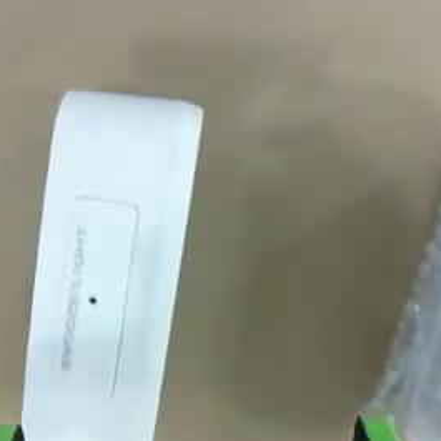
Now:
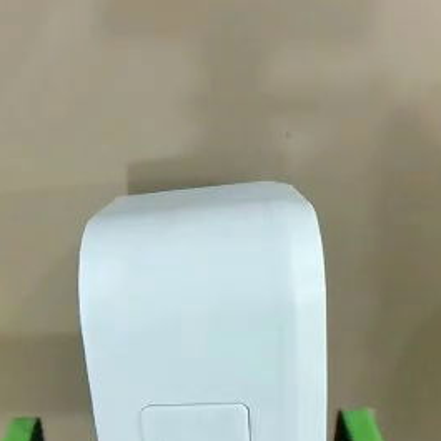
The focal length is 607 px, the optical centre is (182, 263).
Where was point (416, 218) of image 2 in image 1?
[290, 169]
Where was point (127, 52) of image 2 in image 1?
[118, 14]
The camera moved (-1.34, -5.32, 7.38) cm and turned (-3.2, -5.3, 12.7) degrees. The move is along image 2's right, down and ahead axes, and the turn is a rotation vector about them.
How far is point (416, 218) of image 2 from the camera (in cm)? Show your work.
Match in image 1: (290, 169)
Lens distortion: too large to triangulate
Estimated depth: about 17.6 cm
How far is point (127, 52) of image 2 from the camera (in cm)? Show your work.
Match in image 1: (118, 14)
Lens distortion: too large to triangulate
Estimated depth: about 16.8 cm
